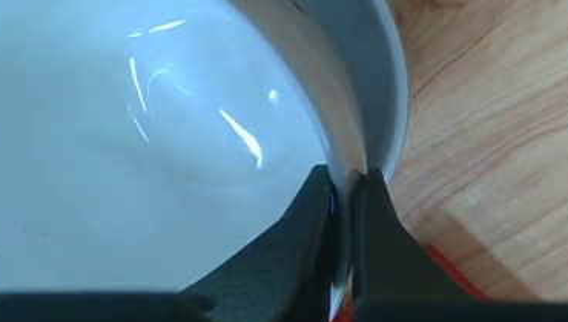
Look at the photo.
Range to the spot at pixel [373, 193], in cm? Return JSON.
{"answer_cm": 12.3}
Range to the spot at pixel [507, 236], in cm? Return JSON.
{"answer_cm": 24.0}
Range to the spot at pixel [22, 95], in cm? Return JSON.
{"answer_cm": 18.5}
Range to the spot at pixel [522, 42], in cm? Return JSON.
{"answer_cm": 21.0}
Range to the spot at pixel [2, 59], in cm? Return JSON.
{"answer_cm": 17.7}
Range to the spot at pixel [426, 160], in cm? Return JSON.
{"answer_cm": 24.1}
